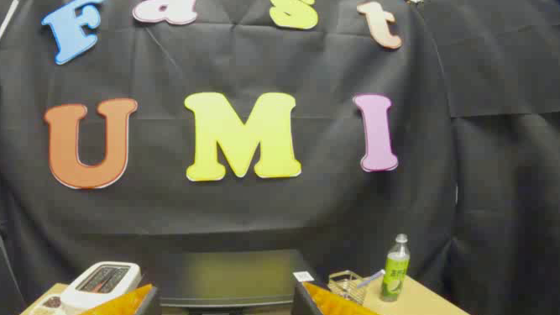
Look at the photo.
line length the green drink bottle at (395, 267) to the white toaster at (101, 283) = 638 millimetres
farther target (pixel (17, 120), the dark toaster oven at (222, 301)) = pixel (17, 120)
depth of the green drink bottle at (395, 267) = 560 millimetres
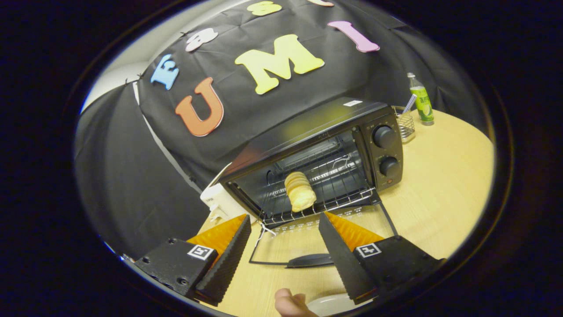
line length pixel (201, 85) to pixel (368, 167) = 806 millimetres
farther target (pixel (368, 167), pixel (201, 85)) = pixel (201, 85)
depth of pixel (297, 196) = 233 millimetres
